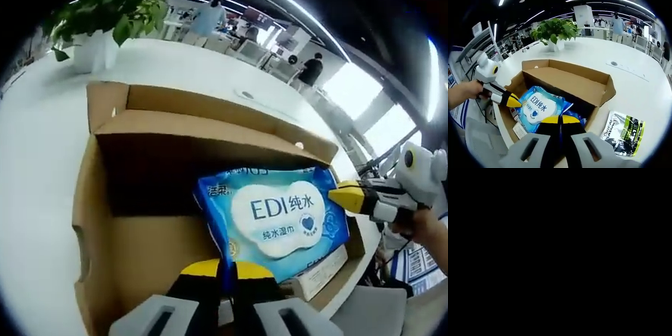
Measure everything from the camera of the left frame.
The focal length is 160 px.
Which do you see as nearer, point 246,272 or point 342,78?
point 246,272

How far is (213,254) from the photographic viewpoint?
149mm

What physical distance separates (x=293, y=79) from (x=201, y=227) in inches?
133.87

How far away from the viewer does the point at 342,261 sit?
0.14 metres

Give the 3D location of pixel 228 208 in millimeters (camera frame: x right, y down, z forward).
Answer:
(4, 32, 124)

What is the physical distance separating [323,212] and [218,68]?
0.61 metres

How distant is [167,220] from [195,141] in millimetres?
89

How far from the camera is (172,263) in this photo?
4.98 inches

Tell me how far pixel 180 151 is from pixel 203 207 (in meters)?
0.05

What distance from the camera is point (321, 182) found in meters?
0.17

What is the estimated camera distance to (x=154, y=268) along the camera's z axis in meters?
0.12

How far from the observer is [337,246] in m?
0.13

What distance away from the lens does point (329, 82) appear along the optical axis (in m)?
3.60

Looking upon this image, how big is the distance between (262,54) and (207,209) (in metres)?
2.74

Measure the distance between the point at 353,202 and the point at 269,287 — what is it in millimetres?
148

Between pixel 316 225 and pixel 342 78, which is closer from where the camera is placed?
pixel 316 225

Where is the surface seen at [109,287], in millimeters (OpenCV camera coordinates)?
(-83, 80, 66)

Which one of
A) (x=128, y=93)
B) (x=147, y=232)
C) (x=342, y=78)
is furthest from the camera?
(x=342, y=78)

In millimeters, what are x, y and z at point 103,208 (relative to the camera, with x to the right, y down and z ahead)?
(-93, 28, 95)

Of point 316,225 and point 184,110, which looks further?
point 184,110

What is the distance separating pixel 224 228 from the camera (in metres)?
0.11

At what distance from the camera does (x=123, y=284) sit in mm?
93

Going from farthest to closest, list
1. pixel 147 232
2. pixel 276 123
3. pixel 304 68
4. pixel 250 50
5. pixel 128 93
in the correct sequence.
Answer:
pixel 304 68 > pixel 250 50 > pixel 276 123 > pixel 128 93 > pixel 147 232
